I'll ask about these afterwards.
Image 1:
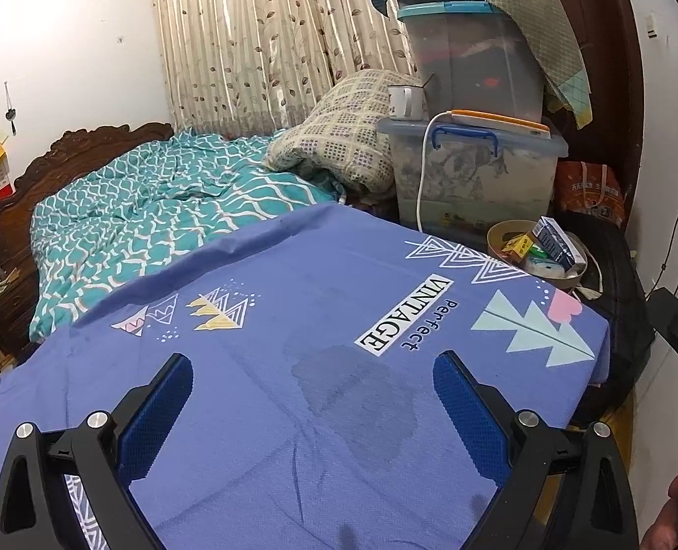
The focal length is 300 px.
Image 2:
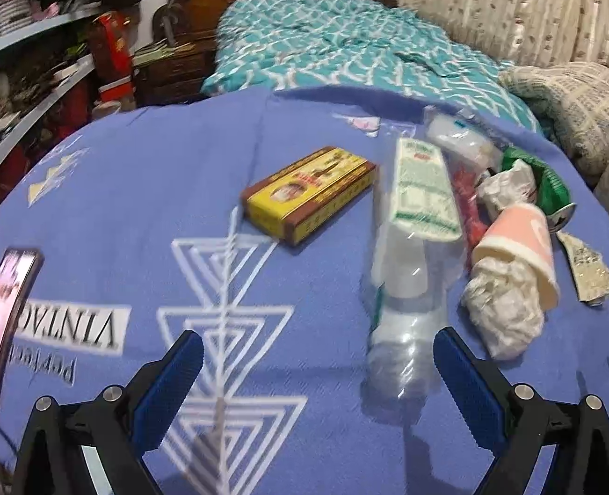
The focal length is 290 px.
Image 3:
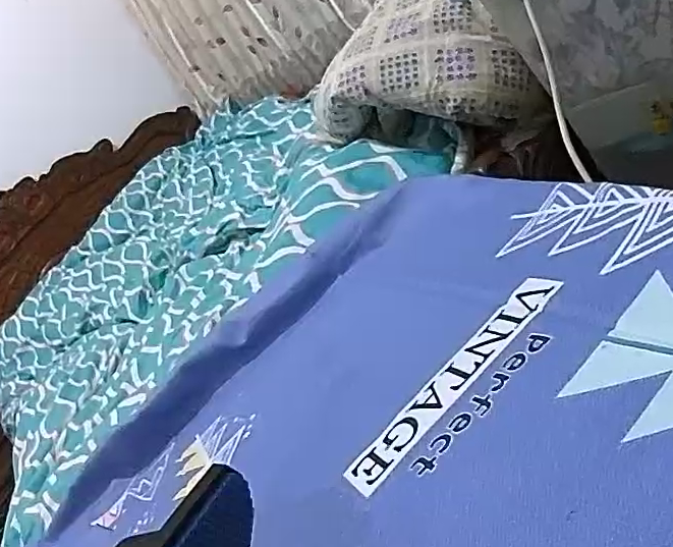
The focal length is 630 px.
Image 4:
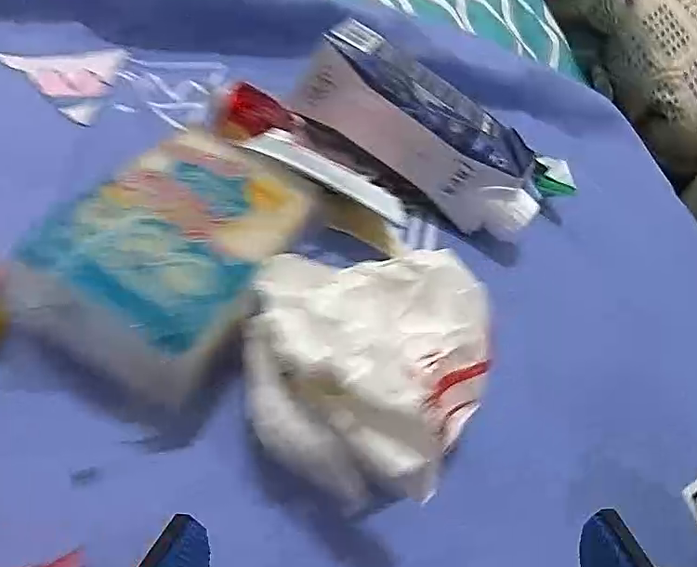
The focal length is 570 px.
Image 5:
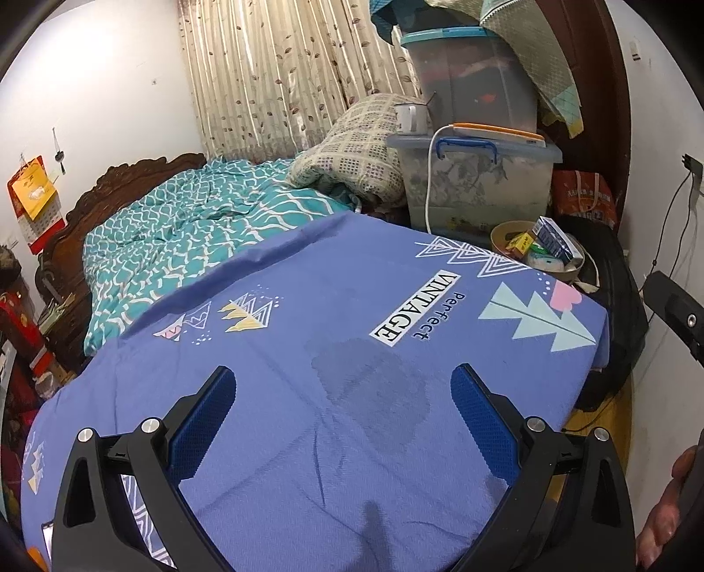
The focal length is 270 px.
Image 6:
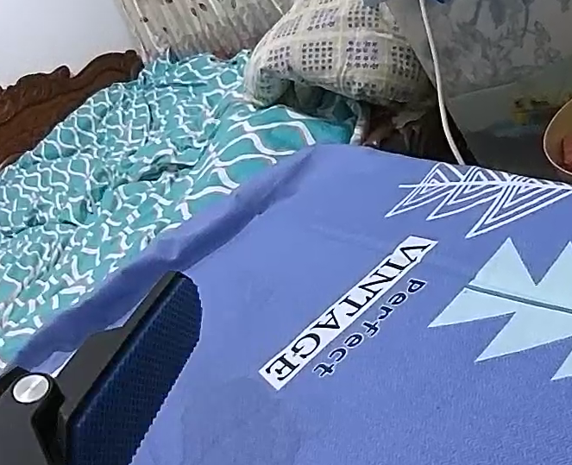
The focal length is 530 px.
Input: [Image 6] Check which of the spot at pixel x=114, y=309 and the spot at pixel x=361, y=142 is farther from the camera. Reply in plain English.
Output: The more distant is the spot at pixel x=361, y=142.
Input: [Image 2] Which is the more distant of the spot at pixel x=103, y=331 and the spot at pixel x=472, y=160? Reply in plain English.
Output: The more distant is the spot at pixel x=472, y=160.
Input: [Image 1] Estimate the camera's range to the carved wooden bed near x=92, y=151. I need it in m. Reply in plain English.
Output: Estimated at 1.446 m.
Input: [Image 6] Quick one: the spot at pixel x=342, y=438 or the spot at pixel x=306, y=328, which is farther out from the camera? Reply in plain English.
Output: The spot at pixel x=306, y=328 is the more distant one.
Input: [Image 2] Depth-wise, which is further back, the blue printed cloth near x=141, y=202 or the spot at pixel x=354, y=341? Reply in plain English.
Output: Looks like the blue printed cloth near x=141, y=202.
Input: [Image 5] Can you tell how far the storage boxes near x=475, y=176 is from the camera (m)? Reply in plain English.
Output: That's 0.557 m.
